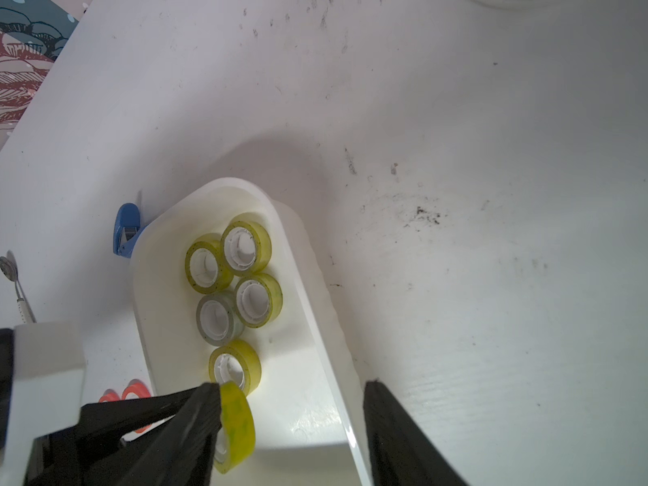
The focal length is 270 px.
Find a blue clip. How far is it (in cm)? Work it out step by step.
Location: (127, 230)
Edges: (121, 255), (134, 204)
Size in pixels = √((134 - 121)² + (255 - 204)²) = 53 px
Physical size ≈ 5.9 cm
Depth = focal length · physical size / size in pixels = 270 · 5.9 / 53 = 30.1 cm
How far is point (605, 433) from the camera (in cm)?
15.2
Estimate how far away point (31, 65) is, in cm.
46.0
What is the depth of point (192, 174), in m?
0.290
